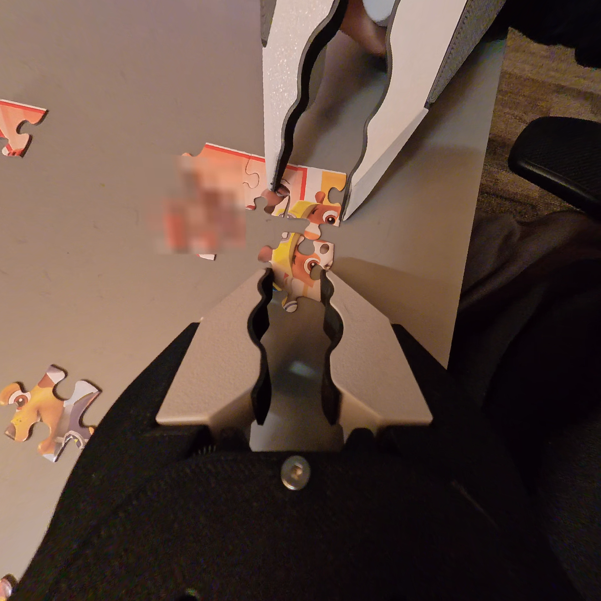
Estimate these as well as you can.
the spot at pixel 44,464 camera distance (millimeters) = 129
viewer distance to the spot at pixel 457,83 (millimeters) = 186
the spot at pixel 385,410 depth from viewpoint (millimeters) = 66
